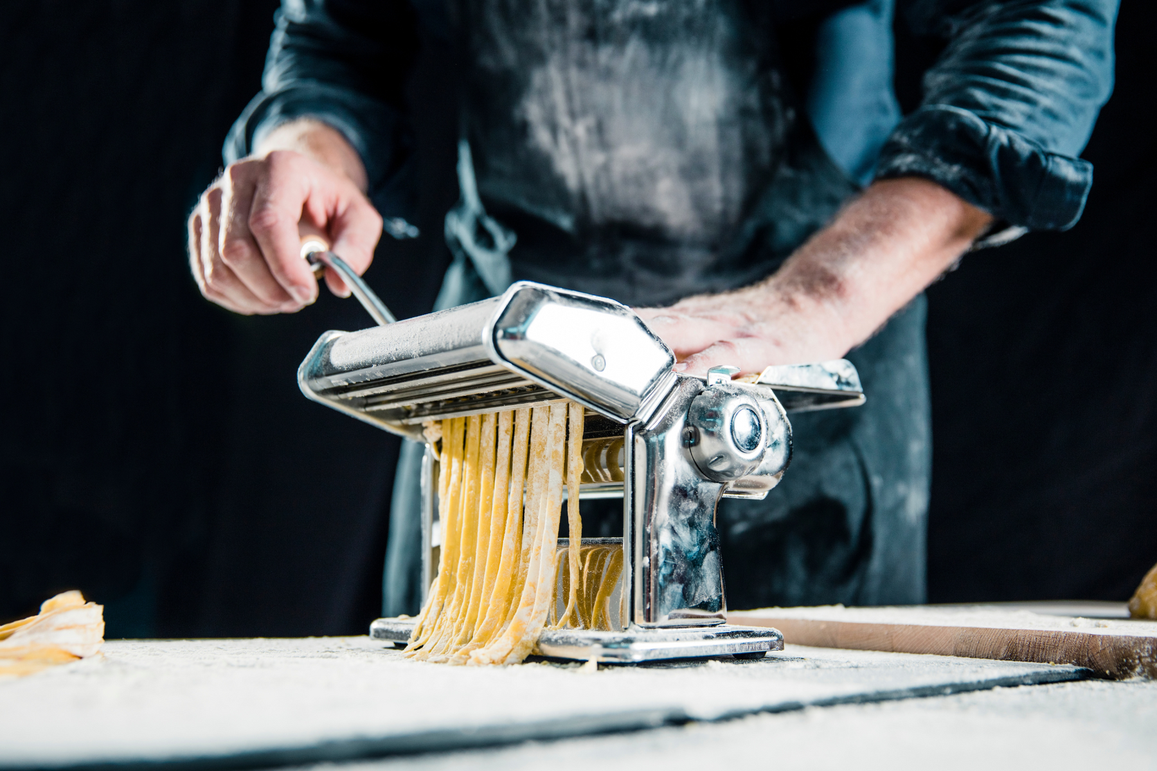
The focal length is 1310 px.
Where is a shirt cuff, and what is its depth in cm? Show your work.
Pixel: (989, 166)
Edges: (892, 134), (1084, 201)
Apparent size = sqrt((1084 - 892)**2 + (201 - 134)**2) = 203 px
Physical size ~ 11.0 cm
Depth = focal length * physical size / apparent size = 1310 * 11.0 / 203 = 71.0 cm
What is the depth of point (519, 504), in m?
0.525
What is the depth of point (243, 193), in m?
0.680
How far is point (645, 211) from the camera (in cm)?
80.0
